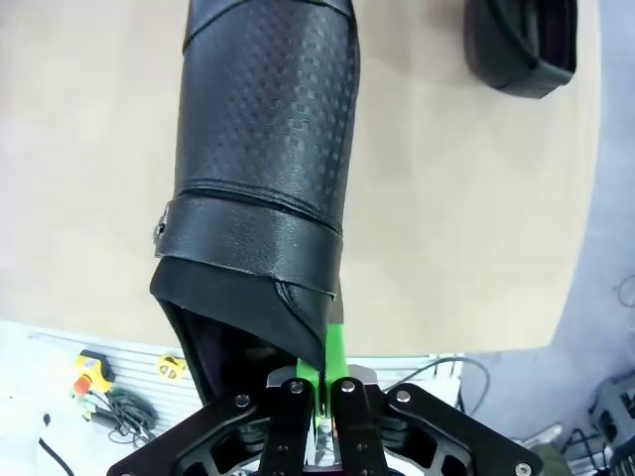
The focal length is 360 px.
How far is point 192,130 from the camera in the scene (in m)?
0.107

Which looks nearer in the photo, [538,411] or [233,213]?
[233,213]

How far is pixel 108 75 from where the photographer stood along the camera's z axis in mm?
284

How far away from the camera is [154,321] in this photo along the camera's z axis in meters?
0.425

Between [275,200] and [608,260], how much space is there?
5.454 ft

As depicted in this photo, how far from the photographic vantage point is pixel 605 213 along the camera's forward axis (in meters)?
1.102

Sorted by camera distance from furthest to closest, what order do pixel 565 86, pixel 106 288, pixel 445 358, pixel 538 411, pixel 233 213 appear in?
pixel 538 411
pixel 445 358
pixel 106 288
pixel 565 86
pixel 233 213

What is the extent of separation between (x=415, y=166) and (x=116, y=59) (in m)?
0.297

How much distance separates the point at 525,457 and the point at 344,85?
0.124 metres

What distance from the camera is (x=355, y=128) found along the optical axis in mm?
285

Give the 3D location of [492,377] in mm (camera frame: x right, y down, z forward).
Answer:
(862, 648, 1546)

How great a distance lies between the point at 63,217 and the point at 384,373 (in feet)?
1.795

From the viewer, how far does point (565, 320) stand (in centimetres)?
134.5

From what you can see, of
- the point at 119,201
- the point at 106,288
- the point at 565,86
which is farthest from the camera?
the point at 106,288

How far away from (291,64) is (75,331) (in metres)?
0.562

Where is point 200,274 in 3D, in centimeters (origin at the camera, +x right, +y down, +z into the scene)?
(-3.4, 0.8, 10.2)

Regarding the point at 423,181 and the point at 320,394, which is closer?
the point at 320,394

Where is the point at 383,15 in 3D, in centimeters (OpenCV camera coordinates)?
(5.2, -17.9, 23.8)

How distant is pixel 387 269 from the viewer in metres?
0.342

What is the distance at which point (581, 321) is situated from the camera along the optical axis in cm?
133.6

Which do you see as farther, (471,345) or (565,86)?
(471,345)

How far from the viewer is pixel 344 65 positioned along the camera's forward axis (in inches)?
4.42

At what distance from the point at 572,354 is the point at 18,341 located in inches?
88.30
